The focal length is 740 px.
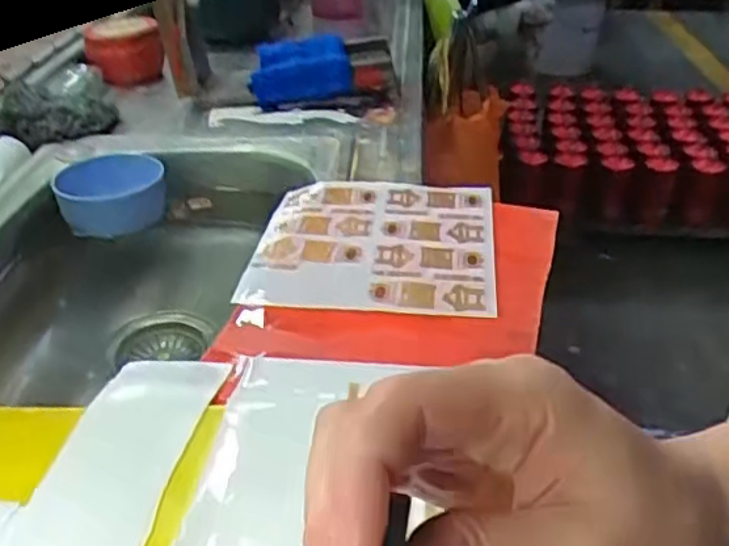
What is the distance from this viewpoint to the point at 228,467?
1.343 feet

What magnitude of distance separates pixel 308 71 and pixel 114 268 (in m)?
0.345

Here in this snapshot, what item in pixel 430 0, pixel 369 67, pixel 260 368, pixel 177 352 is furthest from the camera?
pixel 430 0

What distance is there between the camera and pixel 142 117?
1000mm

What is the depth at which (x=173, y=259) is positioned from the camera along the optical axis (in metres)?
0.814

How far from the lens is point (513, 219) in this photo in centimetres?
65.1

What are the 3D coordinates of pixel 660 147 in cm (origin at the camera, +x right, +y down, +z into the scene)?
(84.8, -35.9, 212.5)

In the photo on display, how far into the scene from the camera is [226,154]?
0.828m

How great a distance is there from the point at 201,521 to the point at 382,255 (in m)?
0.284

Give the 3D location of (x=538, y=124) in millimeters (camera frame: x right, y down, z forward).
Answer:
(526, -450, 2242)

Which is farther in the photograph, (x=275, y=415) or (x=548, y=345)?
(x=548, y=345)

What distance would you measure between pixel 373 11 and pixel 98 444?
3.369 feet

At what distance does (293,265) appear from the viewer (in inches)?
23.60

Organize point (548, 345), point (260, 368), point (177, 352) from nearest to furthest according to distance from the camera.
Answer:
point (260, 368), point (177, 352), point (548, 345)

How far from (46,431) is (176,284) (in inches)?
14.89

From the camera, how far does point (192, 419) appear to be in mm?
459

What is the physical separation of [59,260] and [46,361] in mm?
129

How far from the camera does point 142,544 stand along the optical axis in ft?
1.245

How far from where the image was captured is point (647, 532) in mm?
199

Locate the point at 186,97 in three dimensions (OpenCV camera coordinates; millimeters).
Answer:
(-226, -222, 942)

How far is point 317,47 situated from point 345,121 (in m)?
0.127

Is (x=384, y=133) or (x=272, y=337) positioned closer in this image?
(x=272, y=337)

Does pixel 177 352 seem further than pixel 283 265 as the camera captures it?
Yes
